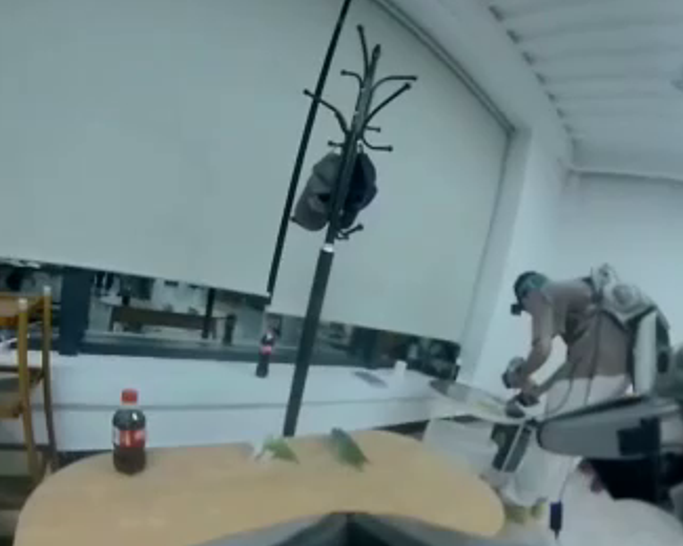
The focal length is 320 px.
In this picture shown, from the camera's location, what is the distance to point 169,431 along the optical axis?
1.073m

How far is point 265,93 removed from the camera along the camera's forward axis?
1.422 meters

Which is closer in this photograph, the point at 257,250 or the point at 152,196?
the point at 152,196

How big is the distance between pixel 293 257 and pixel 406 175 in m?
0.908

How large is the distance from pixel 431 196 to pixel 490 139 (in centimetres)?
93.2

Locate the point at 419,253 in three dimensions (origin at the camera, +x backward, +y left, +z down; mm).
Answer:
(-2099, -508, -139)

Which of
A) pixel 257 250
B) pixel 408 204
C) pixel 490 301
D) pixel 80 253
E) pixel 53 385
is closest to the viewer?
pixel 53 385

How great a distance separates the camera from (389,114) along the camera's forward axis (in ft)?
6.065

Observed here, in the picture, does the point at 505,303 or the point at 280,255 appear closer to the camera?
the point at 280,255

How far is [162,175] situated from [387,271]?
1304 mm

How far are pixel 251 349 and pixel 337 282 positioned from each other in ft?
1.964

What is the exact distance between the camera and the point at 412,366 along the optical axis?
2439mm

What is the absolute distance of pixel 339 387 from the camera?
1.573 metres

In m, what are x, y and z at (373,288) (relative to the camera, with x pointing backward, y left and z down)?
(-1.894, -0.188, 0.090)

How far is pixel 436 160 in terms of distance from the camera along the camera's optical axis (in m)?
2.110

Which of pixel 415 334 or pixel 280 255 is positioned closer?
pixel 280 255

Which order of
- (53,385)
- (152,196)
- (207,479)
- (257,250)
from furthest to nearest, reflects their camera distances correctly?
(257,250), (152,196), (53,385), (207,479)

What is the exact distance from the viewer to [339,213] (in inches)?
41.97

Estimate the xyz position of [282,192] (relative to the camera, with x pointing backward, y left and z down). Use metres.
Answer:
(-1.518, 0.273, -0.386)

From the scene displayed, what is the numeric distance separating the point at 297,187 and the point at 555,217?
9.138 ft

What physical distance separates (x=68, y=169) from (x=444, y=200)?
2.095 meters

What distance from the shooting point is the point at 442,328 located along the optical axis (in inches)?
92.73

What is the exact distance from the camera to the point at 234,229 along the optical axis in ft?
4.585
